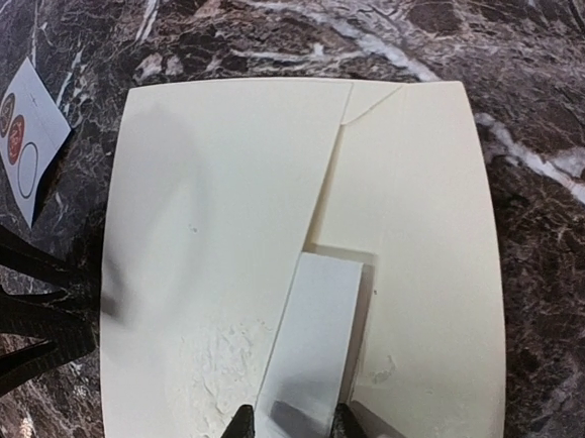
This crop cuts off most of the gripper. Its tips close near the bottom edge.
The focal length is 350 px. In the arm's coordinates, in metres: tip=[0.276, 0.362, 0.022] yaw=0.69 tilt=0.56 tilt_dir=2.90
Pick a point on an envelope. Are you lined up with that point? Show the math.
Envelope: at (238, 174)
Spot straight below the gripper: (299, 410)
Gap right in the picture ≈ -0.020 m
Gap up in the picture ≈ 0.073 m
Picture right, in the arm's axes = (cos(yaw), sin(yaw)) = (cos(0.69), sin(0.69)) = (0.771, 0.637)
Picture up, in the arm's axes = (-sin(yaw), cos(yaw)) = (-0.637, 0.771)
Move = gap right × picture right + gap up × picture up = -0.020 × (0.771, 0.637) + 0.073 × (-0.637, 0.771) = (-0.062, 0.044) m
Goal = tip + move = (0.276, 0.362) + (-0.062, 0.044) = (0.214, 0.406) m
Length of the move = √((-0.062)² + 0.044²) = 0.076 m
Lined up (within 0.02 m)? 0.076 ≥ 0.02, so no
